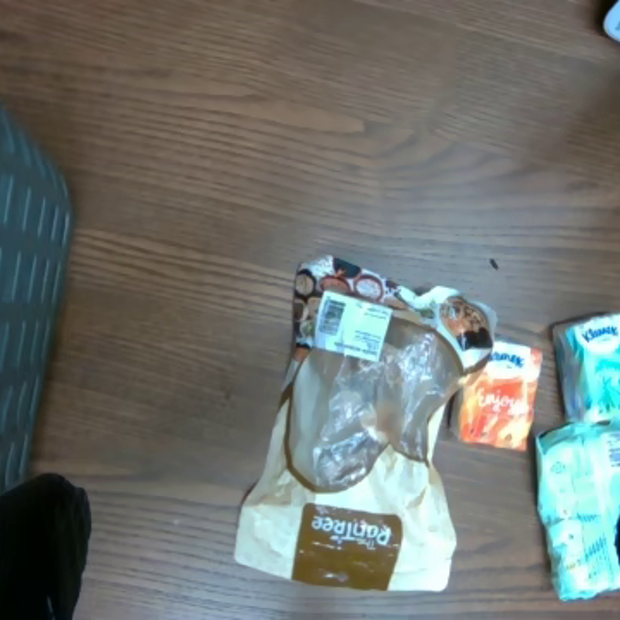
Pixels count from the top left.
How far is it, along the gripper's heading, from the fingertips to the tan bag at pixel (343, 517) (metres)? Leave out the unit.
0.205

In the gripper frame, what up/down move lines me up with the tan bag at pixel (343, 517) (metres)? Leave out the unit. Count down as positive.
0.217

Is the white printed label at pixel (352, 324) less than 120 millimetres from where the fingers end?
no

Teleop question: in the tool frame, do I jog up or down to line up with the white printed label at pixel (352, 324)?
down

